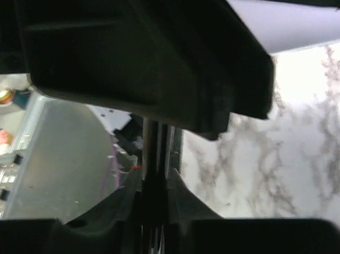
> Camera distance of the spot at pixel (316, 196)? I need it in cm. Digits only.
45.9
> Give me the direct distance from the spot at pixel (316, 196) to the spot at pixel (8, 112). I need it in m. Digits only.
2.433
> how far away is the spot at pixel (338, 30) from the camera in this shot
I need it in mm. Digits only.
629
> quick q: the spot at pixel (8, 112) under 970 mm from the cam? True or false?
False
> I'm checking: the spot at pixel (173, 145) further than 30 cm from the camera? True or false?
True
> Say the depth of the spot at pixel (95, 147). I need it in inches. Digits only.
28.4
